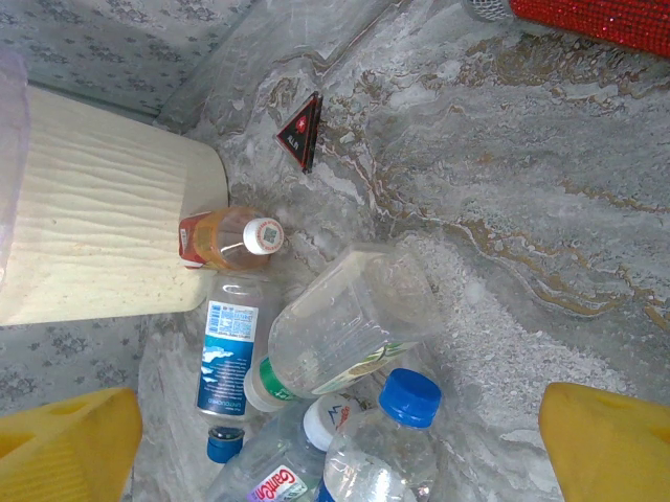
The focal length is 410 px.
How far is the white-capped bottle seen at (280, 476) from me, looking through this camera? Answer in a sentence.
It's roughly 26.1cm from the lens.
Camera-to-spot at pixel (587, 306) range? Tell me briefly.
Estimated at 18.0cm.
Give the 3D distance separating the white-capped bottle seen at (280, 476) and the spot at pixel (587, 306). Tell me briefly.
Best guess: 20.7cm.
